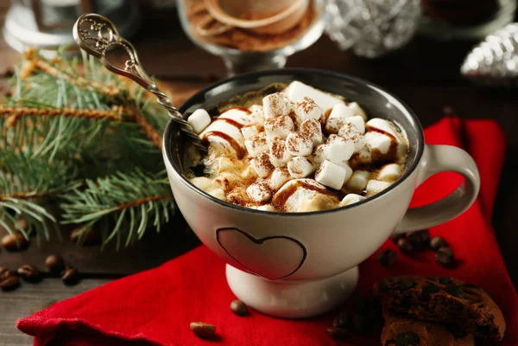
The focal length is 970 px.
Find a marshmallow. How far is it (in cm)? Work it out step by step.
Location: (312, 94)
Endpoints: (287, 87), (343, 104)
Apparent span = √((343 − 287)² + (104 − 87)²) = 59 px
Physical span ≈ 2.7 cm
Distance = focal length × physical span / apparent span = 970 × 2.7 / 59 = 44.4 cm
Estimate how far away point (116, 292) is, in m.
0.452
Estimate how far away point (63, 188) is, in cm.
51.1
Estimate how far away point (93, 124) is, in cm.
51.7
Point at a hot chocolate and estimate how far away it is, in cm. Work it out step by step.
Location: (294, 150)
Endpoints: (187, 150), (407, 152)
Apparent span = √((407 − 187)² + (152 − 150)²) = 220 px
Physical span ≈ 9.6 cm
Distance = focal length × physical span / apparent span = 970 × 9.6 / 220 = 42.3 cm
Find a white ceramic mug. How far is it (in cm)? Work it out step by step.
Location: (313, 238)
Endpoints: (199, 238), (474, 163)
Apparent span = √((474 − 199)² + (238 − 163)²) = 285 px
Physical span ≈ 12.1 cm
Distance = focal length × physical span / apparent span = 970 × 12.1 / 285 = 41.2 cm
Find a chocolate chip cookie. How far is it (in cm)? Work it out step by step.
Location: (443, 304)
Endpoints: (375, 285), (503, 319)
Apparent span = √((503 − 375)² + (319 − 285)²) = 132 px
Physical span ≈ 5.8 cm
Distance = focal length × physical span / apparent span = 970 × 5.8 / 132 = 42.6 cm
